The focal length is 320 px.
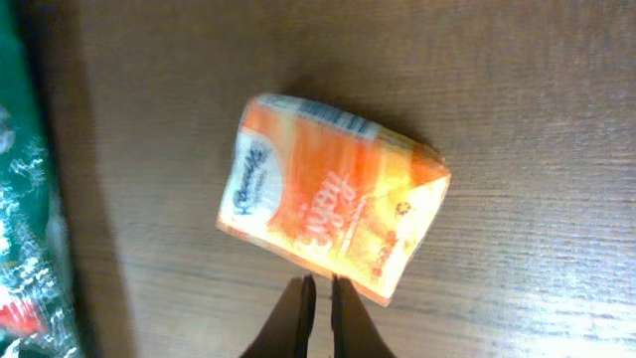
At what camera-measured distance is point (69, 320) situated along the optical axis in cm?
20.1

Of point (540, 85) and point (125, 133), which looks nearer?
point (540, 85)

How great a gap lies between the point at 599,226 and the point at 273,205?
0.380 feet

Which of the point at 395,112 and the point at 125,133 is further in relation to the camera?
the point at 125,133

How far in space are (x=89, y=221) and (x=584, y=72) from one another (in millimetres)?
248

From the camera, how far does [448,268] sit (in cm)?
13.3

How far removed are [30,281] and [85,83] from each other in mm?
125

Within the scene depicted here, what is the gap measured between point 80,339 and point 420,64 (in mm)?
268

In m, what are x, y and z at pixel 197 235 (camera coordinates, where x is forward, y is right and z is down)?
(0.170, -0.062, 0.030)

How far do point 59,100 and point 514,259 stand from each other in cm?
23.9

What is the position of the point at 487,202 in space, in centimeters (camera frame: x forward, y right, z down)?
(12.3, 6.6, 0.9)

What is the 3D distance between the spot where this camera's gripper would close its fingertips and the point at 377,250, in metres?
0.03

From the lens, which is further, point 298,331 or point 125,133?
point 125,133

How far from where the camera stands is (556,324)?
125mm

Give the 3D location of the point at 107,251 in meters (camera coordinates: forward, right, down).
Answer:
(0.194, -0.126, 0.044)

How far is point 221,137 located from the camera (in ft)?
0.50

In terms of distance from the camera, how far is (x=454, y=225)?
128mm

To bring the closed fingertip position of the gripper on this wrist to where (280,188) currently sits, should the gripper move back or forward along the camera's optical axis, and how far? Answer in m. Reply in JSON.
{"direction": "forward", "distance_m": 0.019}

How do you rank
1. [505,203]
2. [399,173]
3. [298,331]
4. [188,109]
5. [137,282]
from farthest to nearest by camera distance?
[137,282]
[188,109]
[505,203]
[399,173]
[298,331]

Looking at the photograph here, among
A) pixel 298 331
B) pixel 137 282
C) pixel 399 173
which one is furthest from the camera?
pixel 137 282

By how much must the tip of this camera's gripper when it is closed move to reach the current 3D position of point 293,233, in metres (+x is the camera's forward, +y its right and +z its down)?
(0.020, -0.007, -0.015)

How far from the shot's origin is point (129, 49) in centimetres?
15.7

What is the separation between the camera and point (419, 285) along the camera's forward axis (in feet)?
0.45

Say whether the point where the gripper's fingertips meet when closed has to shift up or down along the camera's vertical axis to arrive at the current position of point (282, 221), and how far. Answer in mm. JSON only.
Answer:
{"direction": "up", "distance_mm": 19}

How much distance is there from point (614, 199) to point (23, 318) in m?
0.32

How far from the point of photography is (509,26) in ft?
0.35

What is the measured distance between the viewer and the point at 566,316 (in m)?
0.12
